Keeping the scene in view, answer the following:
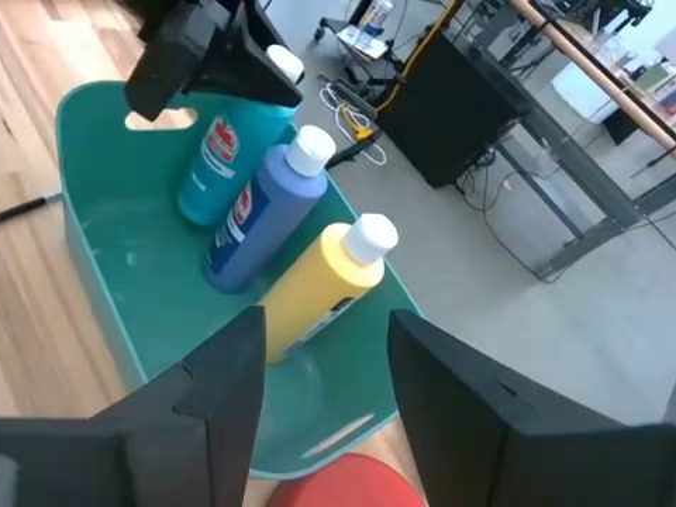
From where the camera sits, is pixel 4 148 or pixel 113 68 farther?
pixel 113 68

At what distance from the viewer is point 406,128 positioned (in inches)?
96.86

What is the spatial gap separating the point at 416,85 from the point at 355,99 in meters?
0.34

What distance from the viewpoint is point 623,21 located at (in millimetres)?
2546

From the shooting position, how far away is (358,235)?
280mm

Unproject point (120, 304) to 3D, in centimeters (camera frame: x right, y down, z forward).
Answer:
(-16.6, 3.9, 33.2)

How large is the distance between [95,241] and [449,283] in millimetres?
1892

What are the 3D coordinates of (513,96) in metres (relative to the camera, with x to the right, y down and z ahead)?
(0.801, -0.724, 2.190)

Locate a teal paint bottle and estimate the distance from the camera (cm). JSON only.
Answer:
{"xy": [211, 166], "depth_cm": 34.8}

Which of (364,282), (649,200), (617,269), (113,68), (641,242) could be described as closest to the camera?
(364,282)

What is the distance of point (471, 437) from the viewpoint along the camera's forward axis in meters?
0.07

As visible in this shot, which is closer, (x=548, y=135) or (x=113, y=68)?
(x=113, y=68)

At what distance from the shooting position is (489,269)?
2.35 m

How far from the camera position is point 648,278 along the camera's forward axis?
132.93 inches

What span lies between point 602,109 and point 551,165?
6.848 feet

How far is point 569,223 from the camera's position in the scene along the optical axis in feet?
8.61

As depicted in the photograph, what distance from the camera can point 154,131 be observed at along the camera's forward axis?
1.131 feet

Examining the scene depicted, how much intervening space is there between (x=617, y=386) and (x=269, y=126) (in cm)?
258.3
